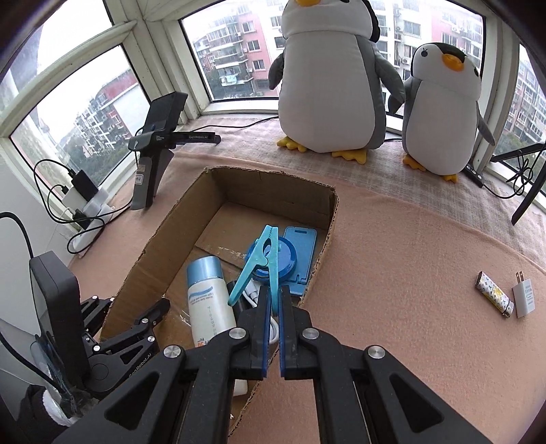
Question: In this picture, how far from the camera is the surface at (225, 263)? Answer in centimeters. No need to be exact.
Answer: Roughly 24 centimeters.

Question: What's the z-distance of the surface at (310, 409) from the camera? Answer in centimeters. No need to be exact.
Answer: Roughly 15 centimeters.

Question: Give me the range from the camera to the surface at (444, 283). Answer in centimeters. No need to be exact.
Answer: Roughly 18 centimeters.

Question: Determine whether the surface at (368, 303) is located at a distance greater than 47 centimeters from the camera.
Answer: No.

